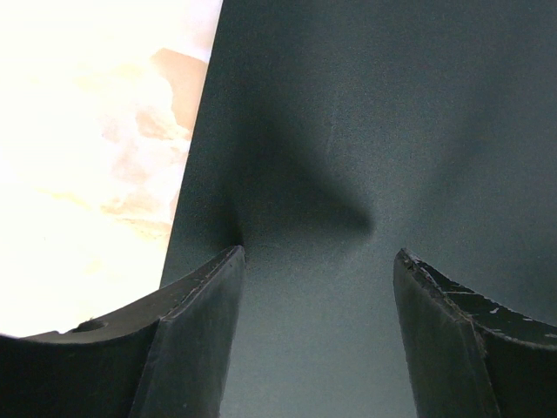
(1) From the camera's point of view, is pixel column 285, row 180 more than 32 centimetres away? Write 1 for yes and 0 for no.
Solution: 0
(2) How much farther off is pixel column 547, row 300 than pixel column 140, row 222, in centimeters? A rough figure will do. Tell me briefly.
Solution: 5 centimetres behind.
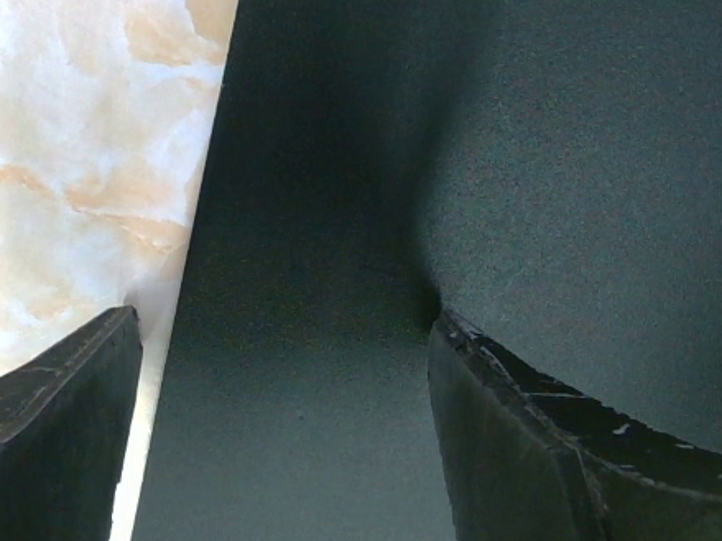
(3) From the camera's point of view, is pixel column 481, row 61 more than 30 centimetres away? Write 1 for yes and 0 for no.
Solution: 0
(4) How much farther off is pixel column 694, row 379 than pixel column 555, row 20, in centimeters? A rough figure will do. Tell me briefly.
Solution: 3 centimetres behind.
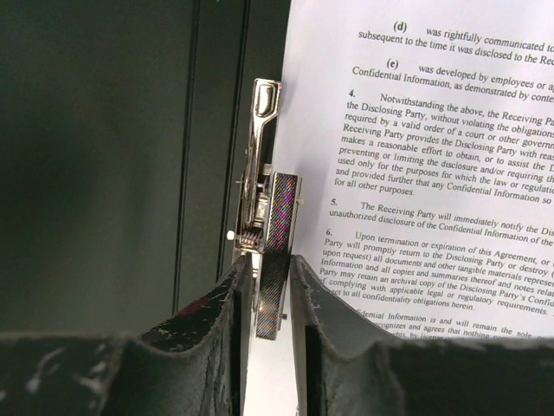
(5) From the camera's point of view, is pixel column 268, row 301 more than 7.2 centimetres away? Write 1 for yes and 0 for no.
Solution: 1
